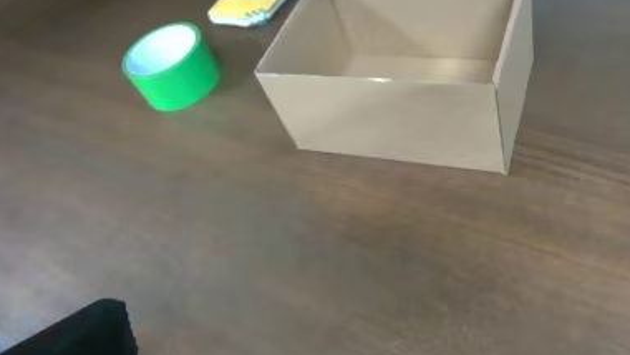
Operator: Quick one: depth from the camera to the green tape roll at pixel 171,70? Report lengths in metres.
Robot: About 0.549 metres
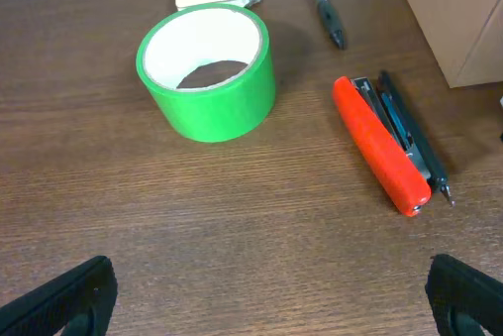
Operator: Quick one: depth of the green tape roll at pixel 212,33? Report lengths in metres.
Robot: About 0.246 metres
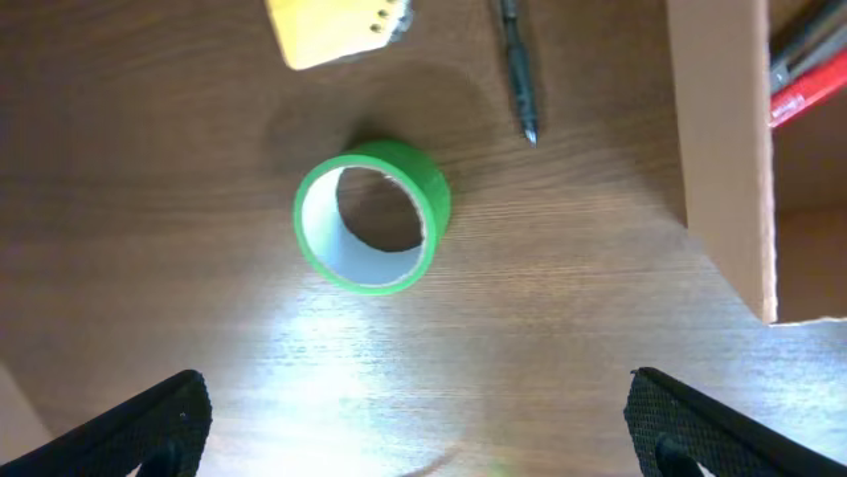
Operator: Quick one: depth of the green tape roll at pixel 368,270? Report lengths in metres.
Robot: About 0.287 metres
